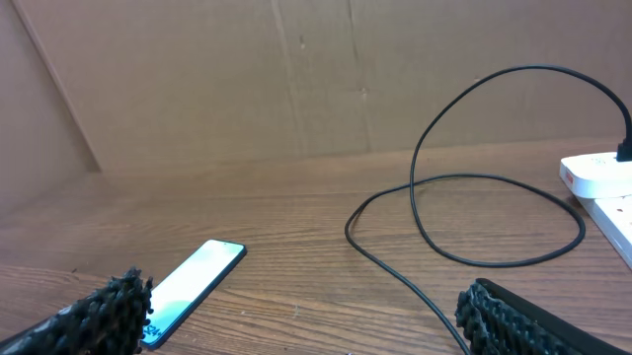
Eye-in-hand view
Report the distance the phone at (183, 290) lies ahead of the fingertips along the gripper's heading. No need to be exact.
9 in
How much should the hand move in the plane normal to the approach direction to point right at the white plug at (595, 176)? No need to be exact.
right: 12 in; down: 3 in
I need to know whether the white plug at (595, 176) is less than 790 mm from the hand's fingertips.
yes
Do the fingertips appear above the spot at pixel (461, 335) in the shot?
yes
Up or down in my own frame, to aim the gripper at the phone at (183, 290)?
down
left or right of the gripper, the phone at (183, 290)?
left
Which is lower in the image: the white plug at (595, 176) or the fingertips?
the fingertips
